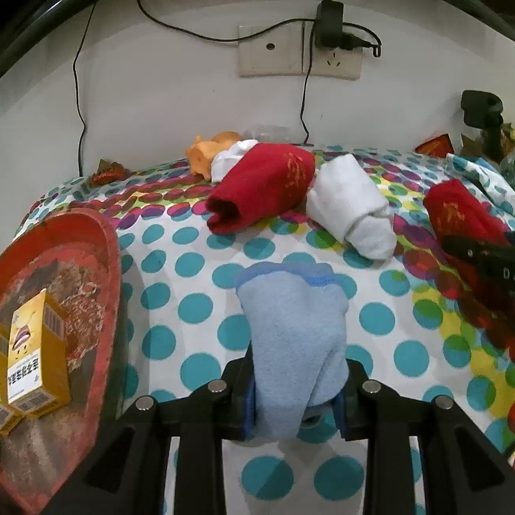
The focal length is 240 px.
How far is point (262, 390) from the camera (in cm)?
7.8
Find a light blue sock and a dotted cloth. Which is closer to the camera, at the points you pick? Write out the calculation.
Light blue sock: pixel (294, 305), depth ≈ 9.3 cm
Dotted cloth: pixel (420, 334), depth ≈ 13.8 cm
Depths: 9.3 < 13.8
Closer: light blue sock
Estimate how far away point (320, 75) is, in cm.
25.3
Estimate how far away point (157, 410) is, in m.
0.06
